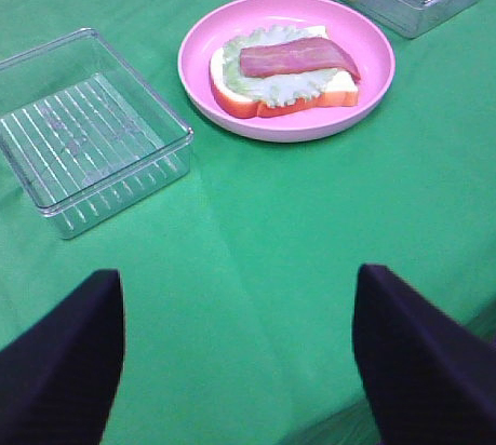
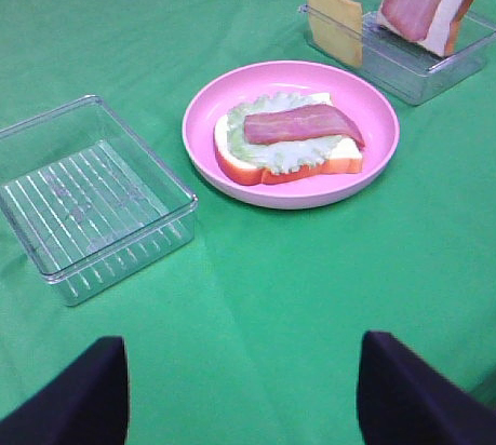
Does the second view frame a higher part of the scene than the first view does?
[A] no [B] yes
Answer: [B]
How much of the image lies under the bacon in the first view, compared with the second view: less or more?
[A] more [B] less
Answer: [A]
